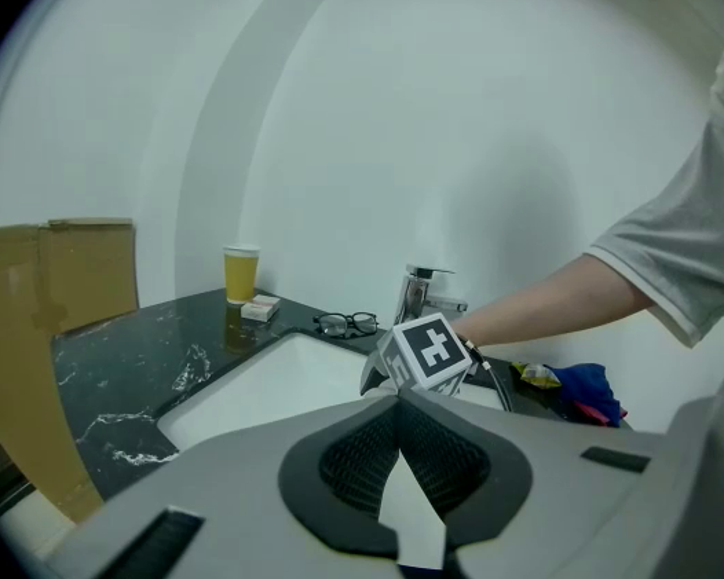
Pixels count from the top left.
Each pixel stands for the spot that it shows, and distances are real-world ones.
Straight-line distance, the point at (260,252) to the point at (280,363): 14 in.
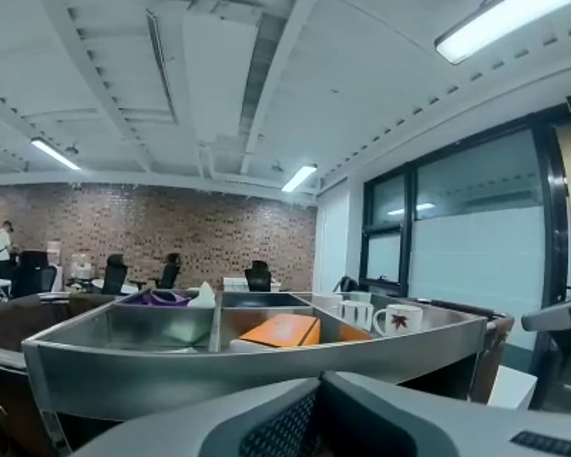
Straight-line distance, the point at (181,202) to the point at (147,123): 63 in.
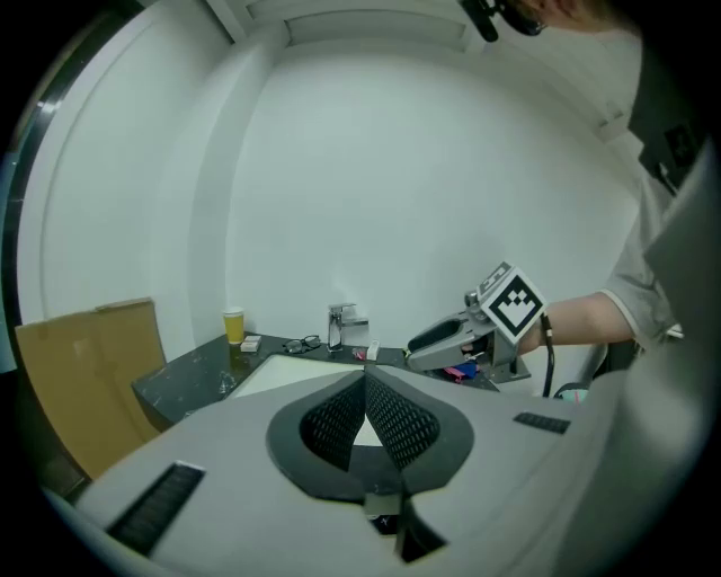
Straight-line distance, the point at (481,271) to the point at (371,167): 26 in.
